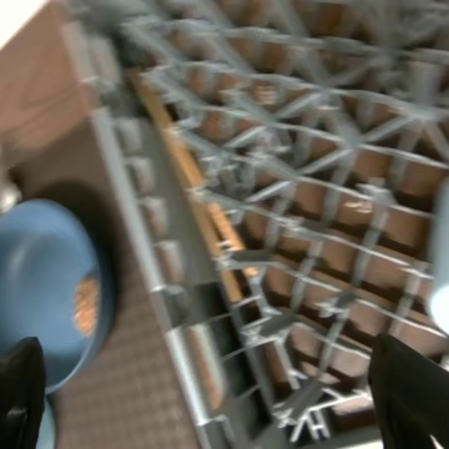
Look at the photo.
fingertip advance needed to reach the bowl at 41,256 (centimeters):
35.2
sideways alignment to the bowl at 41,256 (centimeters):
20.6 left
